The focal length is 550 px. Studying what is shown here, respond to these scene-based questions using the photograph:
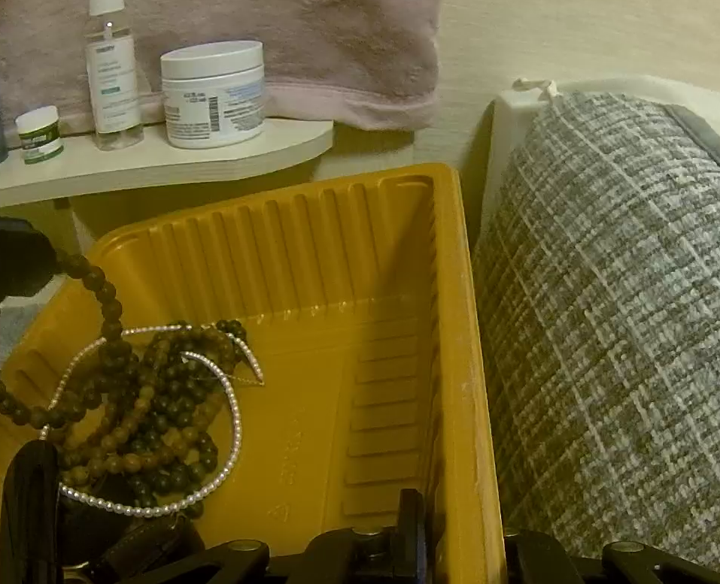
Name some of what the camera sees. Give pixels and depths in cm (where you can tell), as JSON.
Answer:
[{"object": "pearl strand", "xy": [233, 406]}, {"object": "orange tray", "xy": [298, 256], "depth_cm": 27.4}, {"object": "grey woven cushion", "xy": [698, 377], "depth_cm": 15.1}]

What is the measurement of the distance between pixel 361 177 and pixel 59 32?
0.257m

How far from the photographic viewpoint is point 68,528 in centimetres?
15.8

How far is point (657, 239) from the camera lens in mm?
182

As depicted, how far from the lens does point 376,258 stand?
26.9cm

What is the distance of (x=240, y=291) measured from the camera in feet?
0.945

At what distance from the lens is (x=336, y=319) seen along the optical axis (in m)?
0.269

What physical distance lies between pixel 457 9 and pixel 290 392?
0.298 meters

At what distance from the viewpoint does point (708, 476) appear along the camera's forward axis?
13.5cm

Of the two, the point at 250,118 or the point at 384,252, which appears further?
the point at 250,118

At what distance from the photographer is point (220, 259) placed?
0.961 feet

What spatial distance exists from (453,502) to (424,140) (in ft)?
1.181

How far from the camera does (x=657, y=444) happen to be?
153 mm

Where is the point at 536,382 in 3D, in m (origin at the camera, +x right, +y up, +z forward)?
(0.069, -0.035, 0.210)

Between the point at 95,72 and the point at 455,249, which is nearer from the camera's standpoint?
the point at 455,249

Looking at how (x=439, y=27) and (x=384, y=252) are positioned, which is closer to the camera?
(x=384, y=252)

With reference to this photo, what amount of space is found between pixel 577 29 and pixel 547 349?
291mm

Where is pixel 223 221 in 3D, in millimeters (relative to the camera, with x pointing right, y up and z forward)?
(-73, 38, 292)
